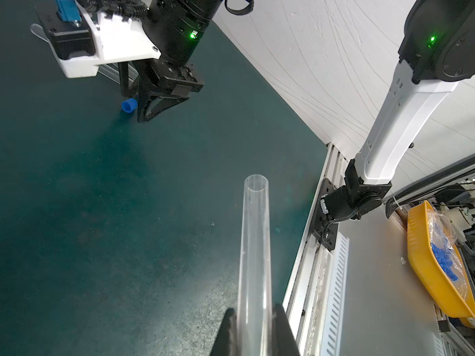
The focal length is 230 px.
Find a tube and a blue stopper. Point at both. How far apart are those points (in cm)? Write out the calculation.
Tube: pixel (254, 291), depth ≈ 9.3 cm
Blue stopper: pixel (129, 105), depth ≈ 33.6 cm
Difference in the image plane ≈ 24.2 cm
Depth difference = 33.6 - 9.3 = 24.3 cm
Straight-line distance = √(difference in the image plane² + depth difference²) = √(24.2² + 24.3²) = 34.3 cm
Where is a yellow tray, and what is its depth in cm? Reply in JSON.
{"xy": [458, 308], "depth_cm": 63.0}
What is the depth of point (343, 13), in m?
0.58
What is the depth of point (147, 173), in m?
0.32
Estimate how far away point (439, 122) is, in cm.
63.3
